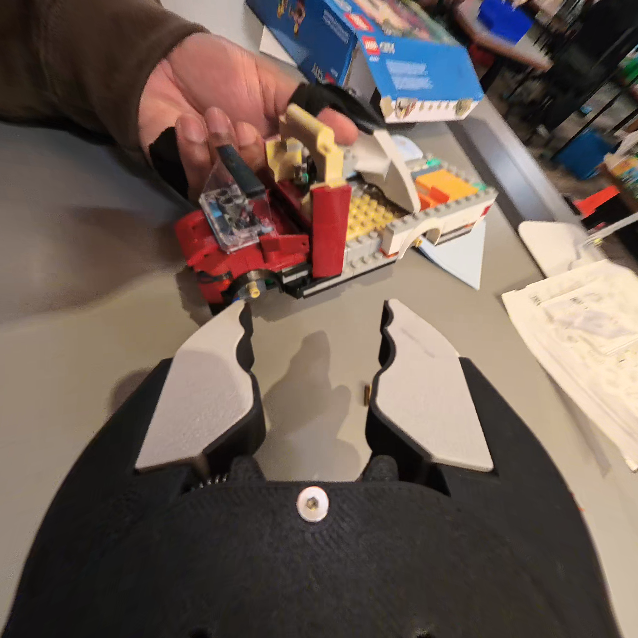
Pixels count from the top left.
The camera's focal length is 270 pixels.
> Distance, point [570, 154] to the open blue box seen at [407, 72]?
398.4 cm
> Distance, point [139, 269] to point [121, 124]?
8.9 cm
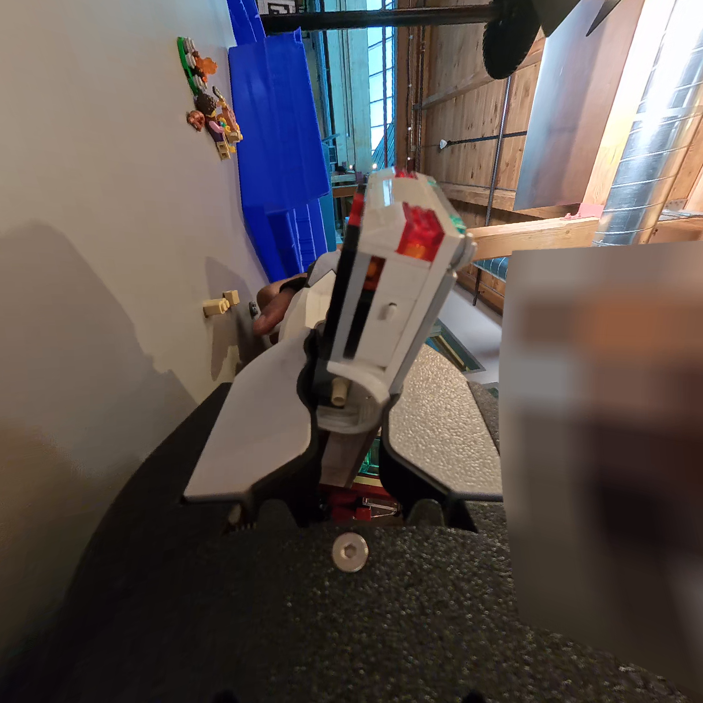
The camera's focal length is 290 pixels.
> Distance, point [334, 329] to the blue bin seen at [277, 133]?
39.9 cm
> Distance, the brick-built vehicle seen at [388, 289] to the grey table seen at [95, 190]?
11.1 cm
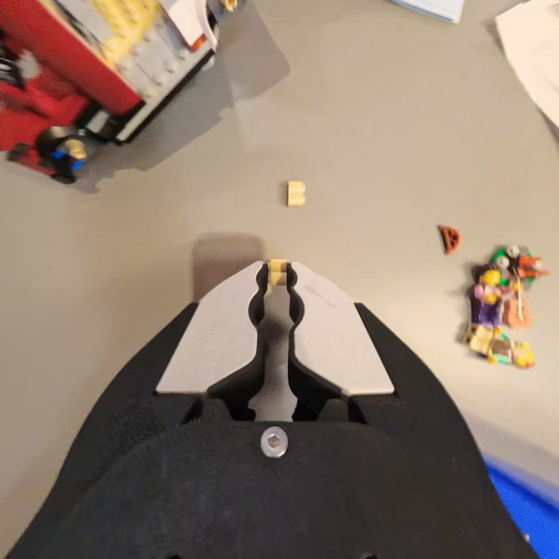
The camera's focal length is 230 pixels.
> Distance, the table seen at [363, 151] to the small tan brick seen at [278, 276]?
11.6 cm
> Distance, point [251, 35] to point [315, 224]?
15.0 cm
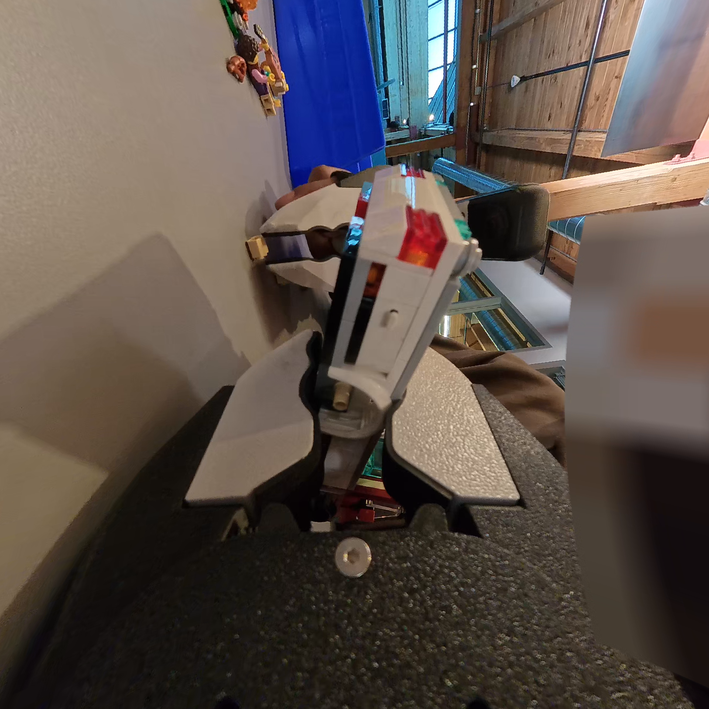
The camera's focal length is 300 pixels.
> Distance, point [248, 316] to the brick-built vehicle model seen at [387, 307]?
11.3 cm
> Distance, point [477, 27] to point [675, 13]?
456.3 cm
